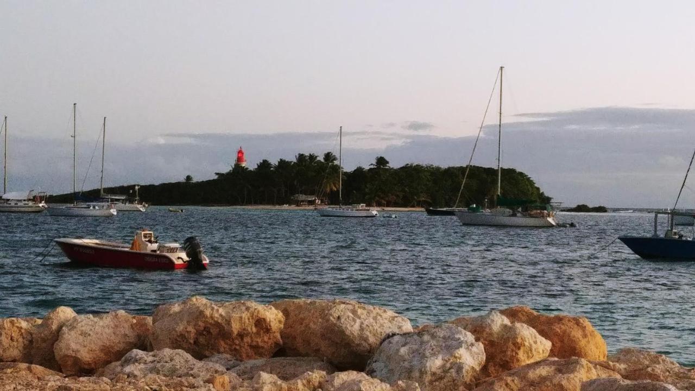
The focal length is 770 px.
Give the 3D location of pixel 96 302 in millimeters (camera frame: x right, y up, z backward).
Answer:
(-7289, -3113, -22422)

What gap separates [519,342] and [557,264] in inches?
1324

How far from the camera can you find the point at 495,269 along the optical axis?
118 ft

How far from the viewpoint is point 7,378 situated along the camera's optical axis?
7242mm

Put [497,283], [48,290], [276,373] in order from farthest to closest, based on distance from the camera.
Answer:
[497,283], [48,290], [276,373]

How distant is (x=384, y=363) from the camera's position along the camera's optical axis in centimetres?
754

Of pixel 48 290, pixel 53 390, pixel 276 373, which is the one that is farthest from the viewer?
pixel 48 290

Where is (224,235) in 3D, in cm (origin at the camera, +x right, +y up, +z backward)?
(-998, -328, -6266)

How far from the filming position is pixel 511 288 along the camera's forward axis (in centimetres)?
2800

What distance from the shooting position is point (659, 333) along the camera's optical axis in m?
17.9

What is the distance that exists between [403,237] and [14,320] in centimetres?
5666

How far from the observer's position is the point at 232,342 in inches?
356

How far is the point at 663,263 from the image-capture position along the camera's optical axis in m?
38.6

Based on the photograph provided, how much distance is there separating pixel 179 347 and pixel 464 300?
15.7 m

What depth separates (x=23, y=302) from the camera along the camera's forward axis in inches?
872

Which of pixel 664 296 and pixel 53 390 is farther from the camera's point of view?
pixel 664 296

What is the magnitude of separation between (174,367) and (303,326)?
1756mm

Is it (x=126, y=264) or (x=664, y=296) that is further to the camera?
(x=126, y=264)

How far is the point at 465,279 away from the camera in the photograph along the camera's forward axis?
99.4ft

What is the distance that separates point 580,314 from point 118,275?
55.2 ft

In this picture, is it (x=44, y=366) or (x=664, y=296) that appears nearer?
(x=44, y=366)

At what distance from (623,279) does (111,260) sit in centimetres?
2090

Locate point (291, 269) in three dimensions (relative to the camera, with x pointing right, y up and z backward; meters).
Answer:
(-2.45, -3.26, -34.00)
